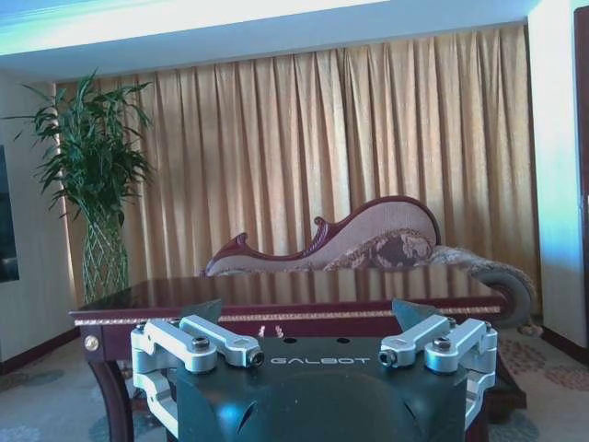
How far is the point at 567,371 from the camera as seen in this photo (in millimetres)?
2049

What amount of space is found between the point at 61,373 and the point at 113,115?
1910 millimetres

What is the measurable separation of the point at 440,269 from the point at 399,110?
6.939 ft

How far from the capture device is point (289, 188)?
314.0cm

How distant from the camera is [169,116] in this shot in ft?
10.522

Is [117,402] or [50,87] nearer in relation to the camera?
[117,402]

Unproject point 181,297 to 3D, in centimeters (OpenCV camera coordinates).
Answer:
(-33.7, 23.0, 111.0)

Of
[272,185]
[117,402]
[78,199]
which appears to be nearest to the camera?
[117,402]

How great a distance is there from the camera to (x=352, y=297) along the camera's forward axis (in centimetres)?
97.0

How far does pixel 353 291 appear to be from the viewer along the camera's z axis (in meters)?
1.030

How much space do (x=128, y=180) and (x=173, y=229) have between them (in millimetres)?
619

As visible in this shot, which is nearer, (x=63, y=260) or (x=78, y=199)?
(x=78, y=199)

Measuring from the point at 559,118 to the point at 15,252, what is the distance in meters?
3.703

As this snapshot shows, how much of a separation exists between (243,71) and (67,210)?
6.751ft

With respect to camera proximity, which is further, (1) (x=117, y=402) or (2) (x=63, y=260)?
(2) (x=63, y=260)

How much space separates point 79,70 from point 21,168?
0.929 meters

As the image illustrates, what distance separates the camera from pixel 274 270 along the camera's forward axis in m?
2.507

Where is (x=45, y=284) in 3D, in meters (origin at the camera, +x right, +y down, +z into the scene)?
(-2.105, 0.521, 3.062)

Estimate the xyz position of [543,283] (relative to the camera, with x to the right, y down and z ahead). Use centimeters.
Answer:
(177.4, 42.1, 251.6)

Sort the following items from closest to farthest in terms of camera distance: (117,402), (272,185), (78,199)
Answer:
(117,402) → (78,199) → (272,185)

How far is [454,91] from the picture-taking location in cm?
294.0

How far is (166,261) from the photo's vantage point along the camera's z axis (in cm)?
328.3

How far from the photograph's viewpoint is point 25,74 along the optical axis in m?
2.890
